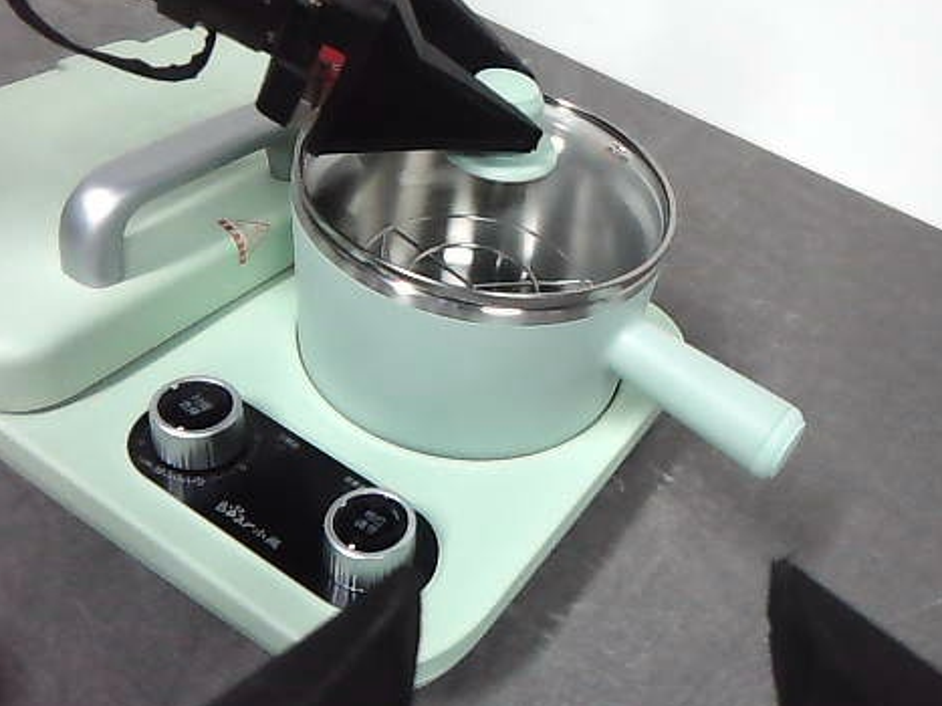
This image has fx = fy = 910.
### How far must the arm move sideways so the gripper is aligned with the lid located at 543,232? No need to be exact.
Left: 23 millimetres.

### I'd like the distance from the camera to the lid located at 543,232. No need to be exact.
421 millimetres.

